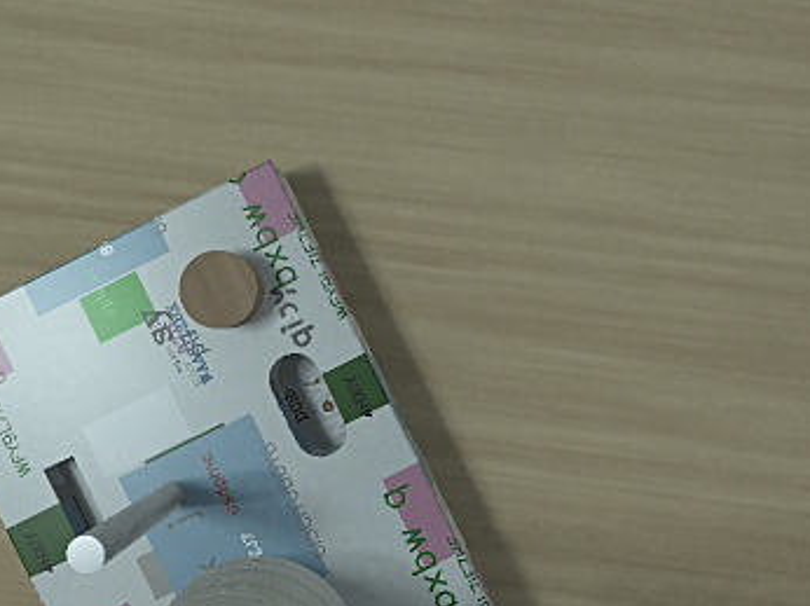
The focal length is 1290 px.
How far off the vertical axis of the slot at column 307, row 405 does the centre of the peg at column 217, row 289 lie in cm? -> 2.6 cm
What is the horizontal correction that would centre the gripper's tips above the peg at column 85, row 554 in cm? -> 3.2 cm
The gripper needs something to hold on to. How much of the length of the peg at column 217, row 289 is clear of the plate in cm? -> 1.0 cm
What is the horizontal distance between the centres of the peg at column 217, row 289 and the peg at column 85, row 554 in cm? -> 3.9 cm
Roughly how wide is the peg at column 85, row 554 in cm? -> 0.5 cm
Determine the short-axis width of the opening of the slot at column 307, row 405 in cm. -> 1.0 cm
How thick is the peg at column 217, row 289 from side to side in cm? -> 1.4 cm
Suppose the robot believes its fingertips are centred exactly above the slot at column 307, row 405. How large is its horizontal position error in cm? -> 3.4 cm
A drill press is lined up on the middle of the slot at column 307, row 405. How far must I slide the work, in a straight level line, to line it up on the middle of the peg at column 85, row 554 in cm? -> 3.0 cm
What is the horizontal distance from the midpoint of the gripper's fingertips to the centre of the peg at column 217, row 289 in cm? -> 5.8 cm
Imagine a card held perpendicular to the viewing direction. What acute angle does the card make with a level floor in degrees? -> 1°
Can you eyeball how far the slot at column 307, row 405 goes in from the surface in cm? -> 1.4 cm
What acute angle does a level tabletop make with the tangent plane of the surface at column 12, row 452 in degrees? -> 0°
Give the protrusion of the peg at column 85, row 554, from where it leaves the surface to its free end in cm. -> 6.3 cm
